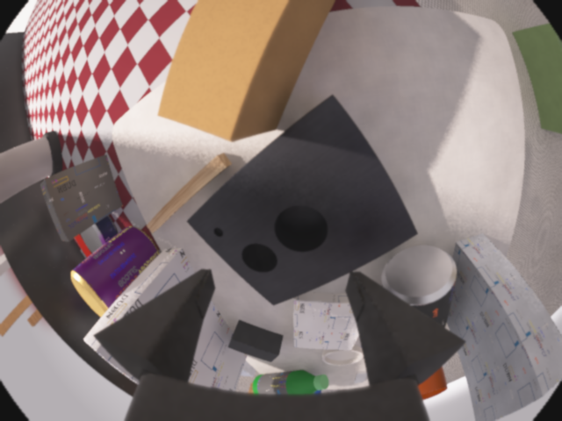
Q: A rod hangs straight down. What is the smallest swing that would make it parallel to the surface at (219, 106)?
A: 90 deg
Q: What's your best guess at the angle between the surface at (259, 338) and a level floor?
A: 90 deg
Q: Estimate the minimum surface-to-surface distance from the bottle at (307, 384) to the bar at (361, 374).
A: 0.063 m
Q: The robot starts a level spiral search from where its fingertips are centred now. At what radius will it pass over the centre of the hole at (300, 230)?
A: 0.022 m
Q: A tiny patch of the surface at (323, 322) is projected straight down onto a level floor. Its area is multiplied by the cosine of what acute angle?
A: 0 deg
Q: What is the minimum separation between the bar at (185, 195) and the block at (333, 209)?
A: 0.010 m
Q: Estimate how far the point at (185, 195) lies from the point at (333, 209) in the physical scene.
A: 0.125 m
